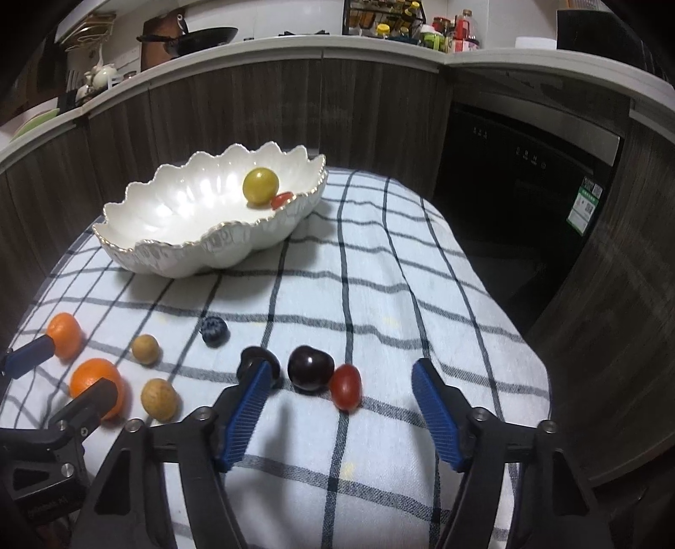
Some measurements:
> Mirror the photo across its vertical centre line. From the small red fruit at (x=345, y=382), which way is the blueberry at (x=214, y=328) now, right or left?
right
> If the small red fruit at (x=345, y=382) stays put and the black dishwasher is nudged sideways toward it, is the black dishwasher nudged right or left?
left
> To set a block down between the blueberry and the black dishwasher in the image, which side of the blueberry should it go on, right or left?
right
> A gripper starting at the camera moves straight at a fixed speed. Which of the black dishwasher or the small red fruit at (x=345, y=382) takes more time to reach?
the black dishwasher
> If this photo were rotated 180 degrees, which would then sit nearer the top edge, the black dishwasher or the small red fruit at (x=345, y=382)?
the small red fruit
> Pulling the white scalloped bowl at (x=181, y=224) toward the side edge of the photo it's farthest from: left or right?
right
